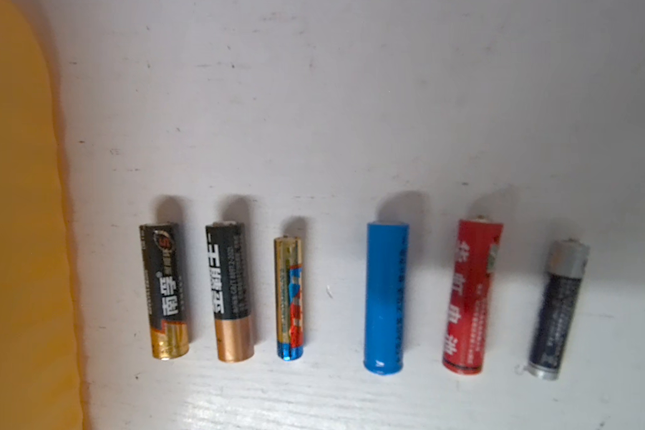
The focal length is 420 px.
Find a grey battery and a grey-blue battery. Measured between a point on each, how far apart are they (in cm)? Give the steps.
Grey battery: at (571, 253), depth ≈ 12.8 cm
Grey-blue battery: at (383, 234), depth ≈ 13.5 cm
Difference across the image ≈ 5.6 cm
Depth difference = 13.5 - 12.8 = 0.7 cm
Distance = √(difference across the image² + depth difference²) = √(5.6² + 0.7²) = 5.6 cm
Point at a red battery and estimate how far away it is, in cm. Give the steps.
Location: (480, 234)
Edges: (458, 373), (481, 219)
Apparent span = √((481 - 458)² + (373 - 219)²) = 156 px
Physical span ≈ 4.7 cm
Distance from the camera = focal length · physical span / apparent span = 420 · 4.7 / 156 = 12.7 cm
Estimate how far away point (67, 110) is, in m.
0.163
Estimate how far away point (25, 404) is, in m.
0.153
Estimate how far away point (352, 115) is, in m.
0.142
